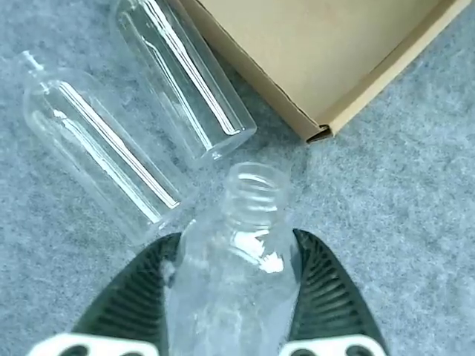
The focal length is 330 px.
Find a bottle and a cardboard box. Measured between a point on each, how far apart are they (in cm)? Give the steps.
Bottle: pixel (76, 118), depth ≈ 19.3 cm
Cardboard box: pixel (317, 57), depth ≈ 20.7 cm
Offset across the image ≈ 14.7 cm
Depth offset = 20.7 - 19.3 = 1.4 cm
Total distance = √(offset across the image² + depth offset²) = √(14.7² + 1.4²) = 14.8 cm
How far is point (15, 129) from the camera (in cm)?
19.0
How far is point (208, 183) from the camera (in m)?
0.197
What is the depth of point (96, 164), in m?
0.192
